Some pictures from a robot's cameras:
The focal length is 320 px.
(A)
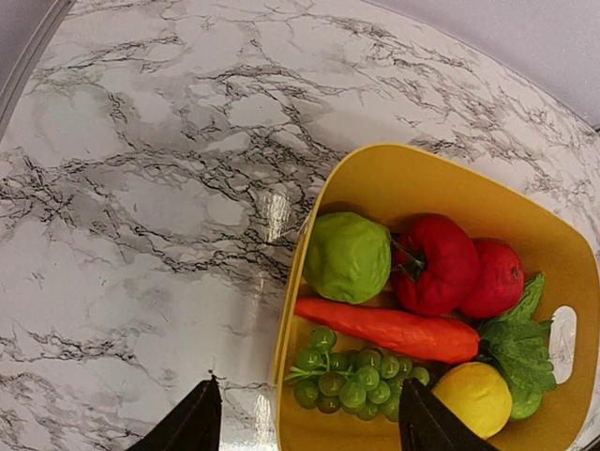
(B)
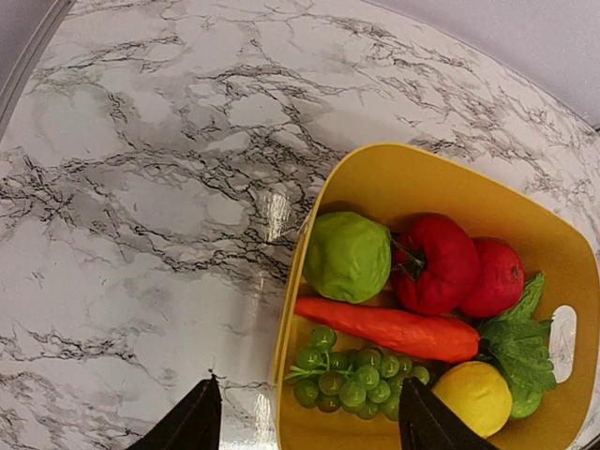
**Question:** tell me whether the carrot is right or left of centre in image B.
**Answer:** right

